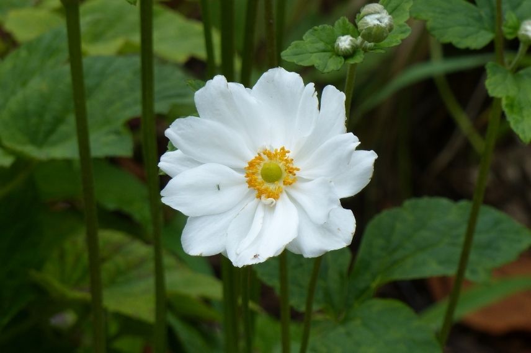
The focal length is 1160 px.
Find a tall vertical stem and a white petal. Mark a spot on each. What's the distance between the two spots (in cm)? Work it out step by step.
Tall vertical stem: pixel (349, 88), depth ≈ 40.1 cm
White petal: pixel (205, 190), depth ≈ 38.7 cm
Gap in the image plane ≈ 6.0 cm
Depth gap = 40.1 − 38.7 = 1.4 cm
Straight-line distance = √(gap in the image plane² + depth gap²) = √(6.0² + 1.4²) = 6.2 cm
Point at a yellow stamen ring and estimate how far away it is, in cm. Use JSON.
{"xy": [270, 173], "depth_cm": 39.6}
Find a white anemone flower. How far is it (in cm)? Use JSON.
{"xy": [265, 169], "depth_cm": 39.6}
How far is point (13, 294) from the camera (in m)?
0.54
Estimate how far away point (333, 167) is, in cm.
37.8
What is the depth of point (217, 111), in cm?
39.0
